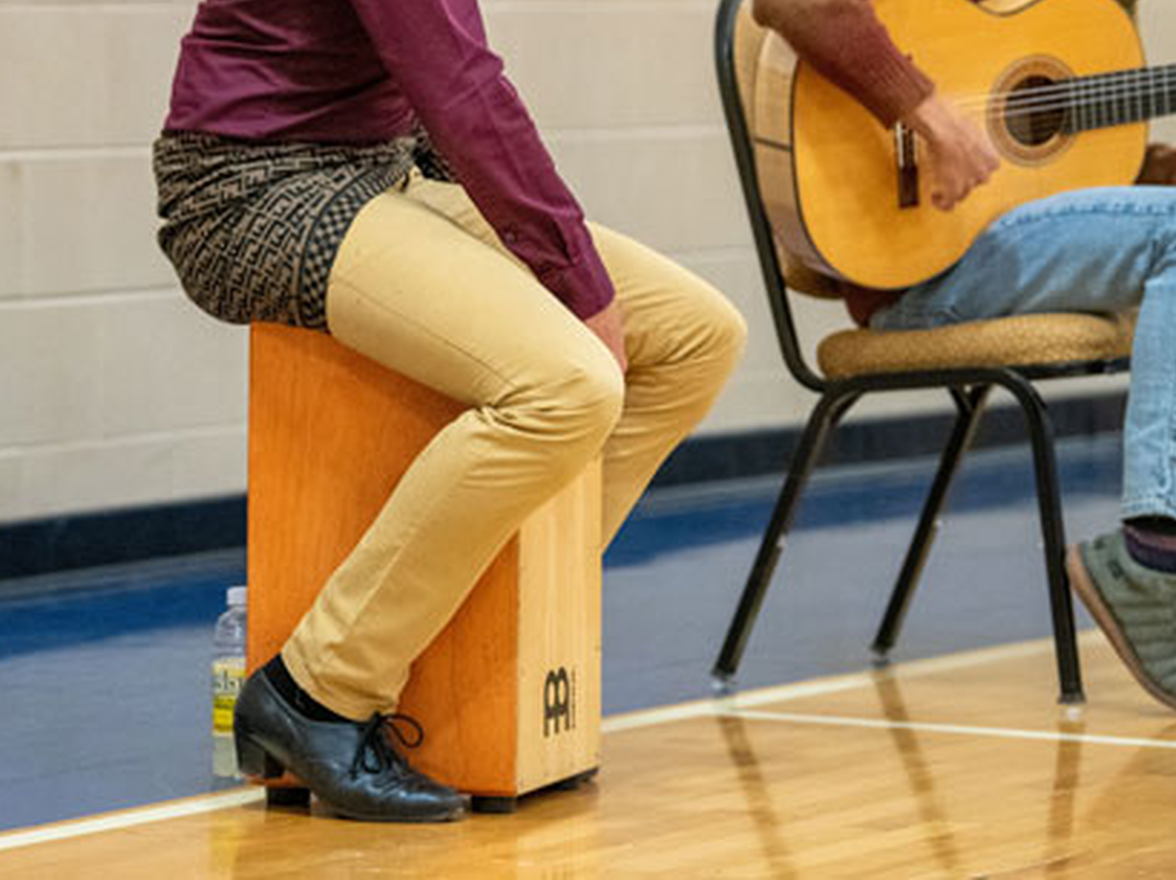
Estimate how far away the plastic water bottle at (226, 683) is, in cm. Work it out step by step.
Edges: (230, 586), (230, 782)
Actual size ≈ 20.2 cm
Apparent size = 782 - 586 = 196 px
Focal length ≈ 6250 px
Distance = focal length × actual size / apparent size = 6250 × 20.2 / 196 = 644.1 cm
